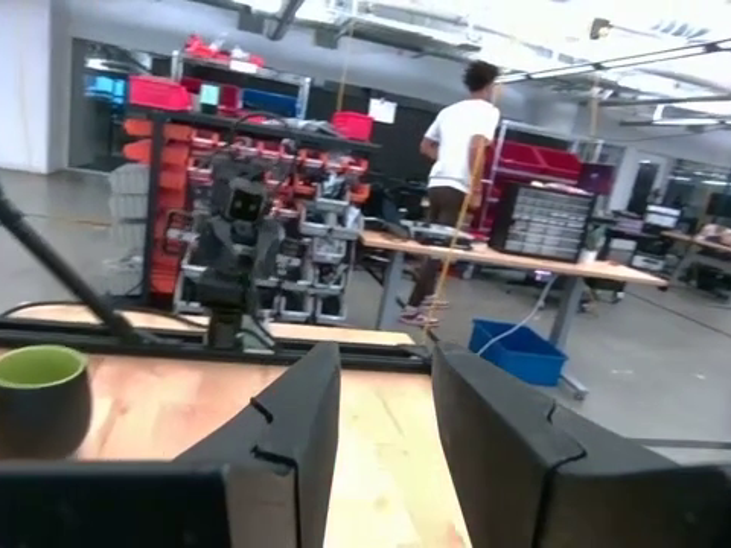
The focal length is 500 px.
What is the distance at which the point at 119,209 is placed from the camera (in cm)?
253.0

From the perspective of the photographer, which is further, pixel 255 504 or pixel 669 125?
pixel 669 125

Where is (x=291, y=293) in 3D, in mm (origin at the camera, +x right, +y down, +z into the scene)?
(-373, 94, 2443)

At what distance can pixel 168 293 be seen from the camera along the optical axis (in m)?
2.546

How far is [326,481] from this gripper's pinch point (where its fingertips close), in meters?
0.032

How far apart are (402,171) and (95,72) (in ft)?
10.962

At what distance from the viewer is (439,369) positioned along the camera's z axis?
0.329 feet

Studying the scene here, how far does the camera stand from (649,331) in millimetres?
4479

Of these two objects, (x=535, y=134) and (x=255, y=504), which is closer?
(x=255, y=504)

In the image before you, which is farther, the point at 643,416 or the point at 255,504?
the point at 643,416

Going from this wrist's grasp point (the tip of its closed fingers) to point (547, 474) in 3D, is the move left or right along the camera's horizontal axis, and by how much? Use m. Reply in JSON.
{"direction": "right", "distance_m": 0.018}

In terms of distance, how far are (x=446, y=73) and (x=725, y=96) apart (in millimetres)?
2835

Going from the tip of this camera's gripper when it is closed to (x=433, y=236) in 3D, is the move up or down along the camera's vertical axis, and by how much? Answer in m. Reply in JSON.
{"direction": "up", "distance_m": 0.211}

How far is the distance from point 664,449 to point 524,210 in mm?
1374

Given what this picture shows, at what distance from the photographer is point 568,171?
458.4 centimetres

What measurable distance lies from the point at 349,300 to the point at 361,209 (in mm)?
1078

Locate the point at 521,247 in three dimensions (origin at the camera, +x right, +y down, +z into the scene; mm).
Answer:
(842, -145, 2730)

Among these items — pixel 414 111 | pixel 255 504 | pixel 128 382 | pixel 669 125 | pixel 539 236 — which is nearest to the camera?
pixel 255 504

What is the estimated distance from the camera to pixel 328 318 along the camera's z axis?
2492mm

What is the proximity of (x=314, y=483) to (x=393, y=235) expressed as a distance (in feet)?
8.258

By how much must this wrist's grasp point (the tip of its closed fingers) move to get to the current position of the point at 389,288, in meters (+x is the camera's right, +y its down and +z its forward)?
(0.124, 0.062, 2.683)

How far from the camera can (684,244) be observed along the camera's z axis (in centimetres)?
550.8

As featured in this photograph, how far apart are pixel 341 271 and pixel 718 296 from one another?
17.144 ft

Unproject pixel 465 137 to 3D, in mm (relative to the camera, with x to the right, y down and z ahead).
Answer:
(619, -855, 3131)

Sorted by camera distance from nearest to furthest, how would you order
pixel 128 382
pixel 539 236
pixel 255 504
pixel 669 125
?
pixel 255 504
pixel 128 382
pixel 539 236
pixel 669 125

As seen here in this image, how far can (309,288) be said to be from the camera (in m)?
2.419

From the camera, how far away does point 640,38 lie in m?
5.006
